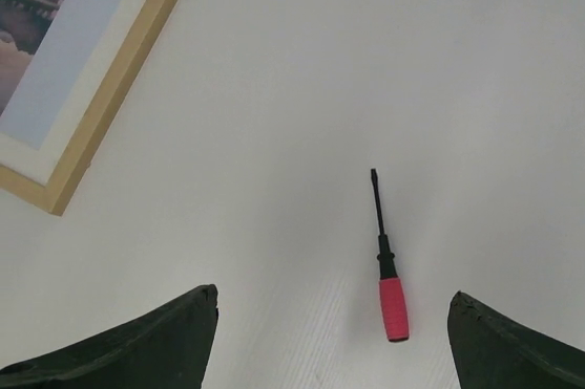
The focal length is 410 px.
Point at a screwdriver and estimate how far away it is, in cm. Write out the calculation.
Position in the image: (393, 303)
Edge pixels: (374, 169), (398, 341)
Size in pixels = sqrt((398 - 374)**2 + (341 - 169)**2) = 174 px
Actual size ~ 16.0 cm
Depth = focal length * actual size / size in pixels = 410 * 16.0 / 174 = 37.7 cm
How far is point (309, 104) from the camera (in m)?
0.408
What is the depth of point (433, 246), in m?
0.375
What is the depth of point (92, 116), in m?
0.430
